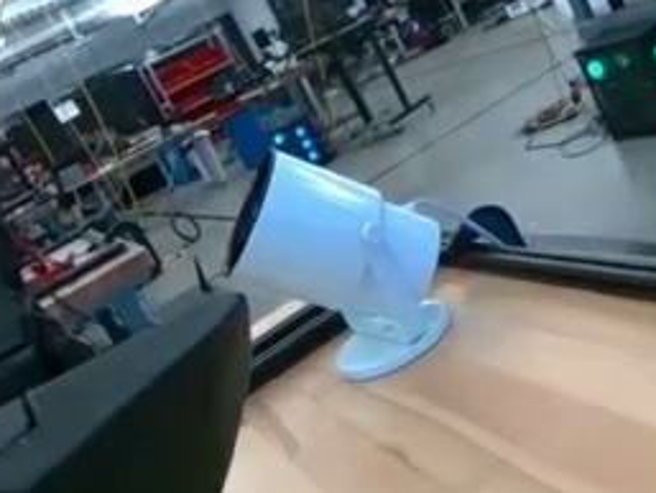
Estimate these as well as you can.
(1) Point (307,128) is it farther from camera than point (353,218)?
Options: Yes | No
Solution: Yes
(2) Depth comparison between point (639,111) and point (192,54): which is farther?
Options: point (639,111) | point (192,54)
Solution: point (192,54)
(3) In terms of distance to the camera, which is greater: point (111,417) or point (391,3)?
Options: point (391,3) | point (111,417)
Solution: point (391,3)
